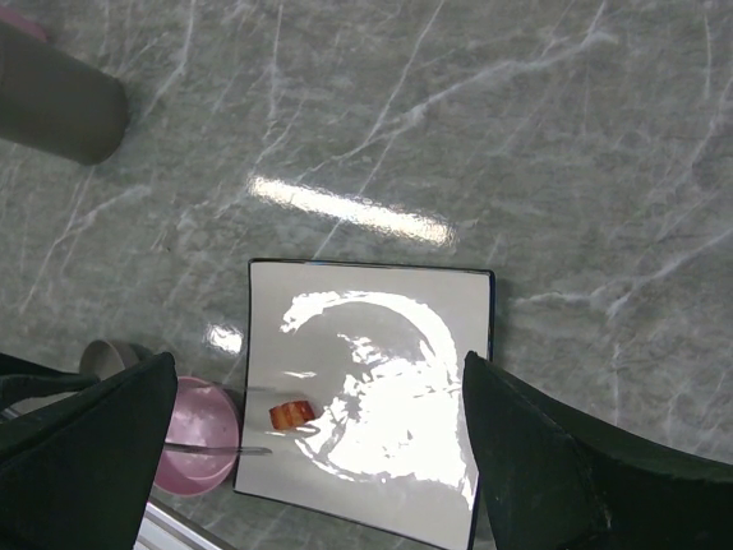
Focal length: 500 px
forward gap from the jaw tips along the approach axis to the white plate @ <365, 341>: 0.163 meters
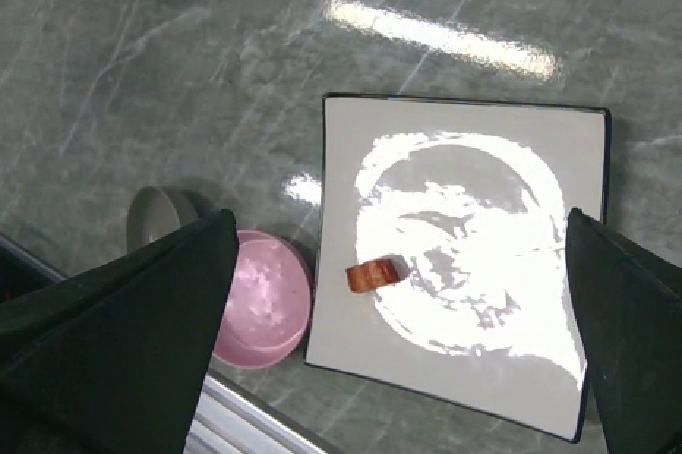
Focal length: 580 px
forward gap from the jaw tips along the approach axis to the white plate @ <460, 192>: 0.160 meters
